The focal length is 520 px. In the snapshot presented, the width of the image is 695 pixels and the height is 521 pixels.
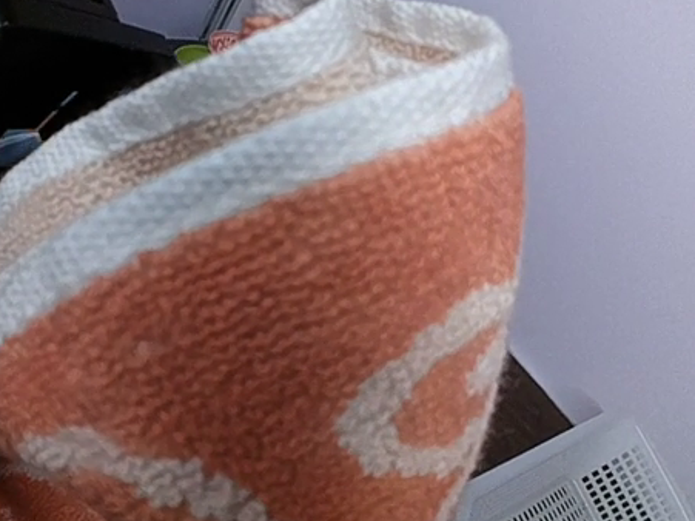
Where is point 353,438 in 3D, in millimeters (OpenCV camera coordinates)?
(1, 20, 57)

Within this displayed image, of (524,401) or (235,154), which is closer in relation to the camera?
(235,154)

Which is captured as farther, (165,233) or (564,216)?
(564,216)

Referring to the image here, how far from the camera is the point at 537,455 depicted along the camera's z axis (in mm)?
388

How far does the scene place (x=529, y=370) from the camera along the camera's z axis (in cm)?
67.9

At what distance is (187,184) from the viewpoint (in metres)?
0.050

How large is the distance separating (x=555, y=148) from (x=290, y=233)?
24.27 inches

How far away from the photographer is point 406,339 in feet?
0.188

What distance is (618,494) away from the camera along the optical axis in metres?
0.508

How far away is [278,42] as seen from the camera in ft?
0.164

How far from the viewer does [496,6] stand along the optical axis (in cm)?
58.6

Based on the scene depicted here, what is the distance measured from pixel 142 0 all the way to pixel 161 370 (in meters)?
0.811

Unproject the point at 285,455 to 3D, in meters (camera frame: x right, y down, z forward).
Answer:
(-0.007, 0.022, 0.055)

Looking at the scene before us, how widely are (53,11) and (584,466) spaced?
624 millimetres

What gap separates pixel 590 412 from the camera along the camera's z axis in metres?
0.641

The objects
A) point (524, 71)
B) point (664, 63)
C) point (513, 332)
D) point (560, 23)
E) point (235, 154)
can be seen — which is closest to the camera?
point (235, 154)

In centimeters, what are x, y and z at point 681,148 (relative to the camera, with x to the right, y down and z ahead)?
(38.6, -12.6, 50.9)

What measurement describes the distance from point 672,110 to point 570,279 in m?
0.246

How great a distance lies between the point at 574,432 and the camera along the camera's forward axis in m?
0.440

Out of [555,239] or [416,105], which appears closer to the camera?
[416,105]

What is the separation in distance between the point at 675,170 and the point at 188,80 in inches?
24.38

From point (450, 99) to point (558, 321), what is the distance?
2.140 ft

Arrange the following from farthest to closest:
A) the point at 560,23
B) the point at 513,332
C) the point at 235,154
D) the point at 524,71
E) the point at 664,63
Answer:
the point at 513,332 → the point at 524,71 → the point at 560,23 → the point at 664,63 → the point at 235,154
